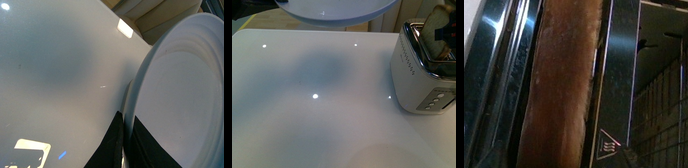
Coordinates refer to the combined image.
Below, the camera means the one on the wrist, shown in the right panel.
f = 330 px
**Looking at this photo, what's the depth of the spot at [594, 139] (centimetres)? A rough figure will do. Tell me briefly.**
The camera is separated from the spot at [594, 139] by 15 cm.

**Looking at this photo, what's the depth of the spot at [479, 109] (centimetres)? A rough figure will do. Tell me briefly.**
The camera is separated from the spot at [479, 109] by 14 cm.

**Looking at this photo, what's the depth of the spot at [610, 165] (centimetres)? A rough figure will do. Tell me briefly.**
The camera is separated from the spot at [610, 165] by 14 cm.

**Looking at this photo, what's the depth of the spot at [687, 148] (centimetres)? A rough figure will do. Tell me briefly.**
The camera is separated from the spot at [687, 148] by 18 cm.

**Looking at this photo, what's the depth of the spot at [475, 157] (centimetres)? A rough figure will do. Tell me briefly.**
The camera is separated from the spot at [475, 157] by 14 cm.

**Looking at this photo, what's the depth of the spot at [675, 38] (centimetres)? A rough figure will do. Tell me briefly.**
The camera is separated from the spot at [675, 38] by 22 cm.

